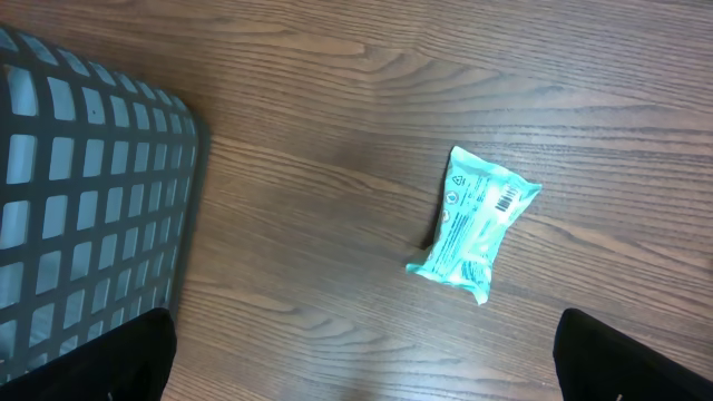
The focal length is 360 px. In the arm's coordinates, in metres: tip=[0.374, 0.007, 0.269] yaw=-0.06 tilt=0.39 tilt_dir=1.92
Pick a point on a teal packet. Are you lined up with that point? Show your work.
Teal packet: pixel (474, 223)
Spot straight below the gripper: (401, 209)
Offset right in the picture ≈ 0.068 m
Offset up in the picture ≈ -0.007 m
Picture right, in the arm's axes = (cos(yaw), sin(yaw)) = (cos(-0.06), sin(-0.06)) = (0.998, -0.060)
Picture up, in the arm's axes = (-sin(yaw), cos(yaw)) = (0.060, 0.998)
Move = offset right × picture right + offset up × picture up = 0.068 × (0.998, -0.060) + (-0.007) × (0.060, 0.998) = (0.067, -0.011) m
New position = tip + move = (0.374, 0.007) + (0.067, -0.011) = (0.441, -0.004) m
Distance to move = √(0.067² + (-0.011)²) = 0.068 m
Lined up (within 0.02 m)? 0.068 ≥ 0.02, so no
